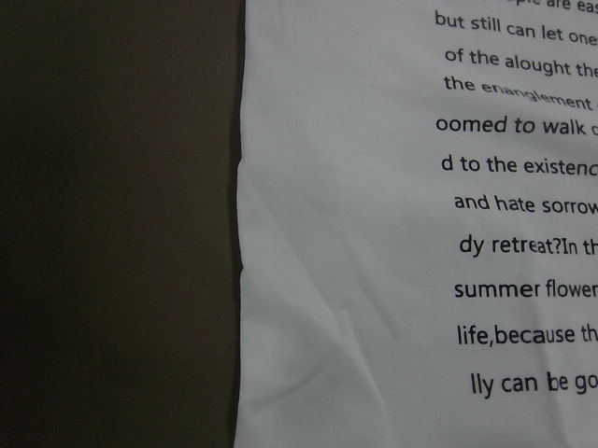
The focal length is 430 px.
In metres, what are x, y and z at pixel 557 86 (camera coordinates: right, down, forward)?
(0.150, -0.082, 0.252)

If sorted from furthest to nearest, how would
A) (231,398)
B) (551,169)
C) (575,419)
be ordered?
(551,169)
(575,419)
(231,398)

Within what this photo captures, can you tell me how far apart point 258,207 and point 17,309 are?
11.1cm

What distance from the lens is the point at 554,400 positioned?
8.27 inches

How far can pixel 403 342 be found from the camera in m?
0.205

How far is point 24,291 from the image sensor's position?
0.601 ft

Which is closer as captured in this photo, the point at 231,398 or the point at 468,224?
the point at 231,398

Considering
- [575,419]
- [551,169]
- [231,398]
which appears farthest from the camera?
[551,169]

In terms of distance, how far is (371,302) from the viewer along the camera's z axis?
0.206 m

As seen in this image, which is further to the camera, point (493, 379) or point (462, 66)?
point (462, 66)

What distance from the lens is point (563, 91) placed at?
0.828 feet

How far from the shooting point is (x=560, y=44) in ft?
0.848

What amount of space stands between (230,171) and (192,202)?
0.024m

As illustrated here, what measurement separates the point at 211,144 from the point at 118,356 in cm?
10.4

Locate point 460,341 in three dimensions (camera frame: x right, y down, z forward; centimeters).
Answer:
(7.7, 5.5, 20.9)

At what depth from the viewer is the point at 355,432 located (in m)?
0.192

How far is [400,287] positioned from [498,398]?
0.070 m

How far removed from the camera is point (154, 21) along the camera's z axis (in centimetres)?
21.9

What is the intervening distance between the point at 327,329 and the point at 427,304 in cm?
5.1

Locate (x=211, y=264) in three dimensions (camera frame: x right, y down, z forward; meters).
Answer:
(-0.040, 0.017, 0.199)

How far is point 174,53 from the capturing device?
21.7 cm

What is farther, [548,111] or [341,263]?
[548,111]

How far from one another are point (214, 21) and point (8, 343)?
0.177 meters
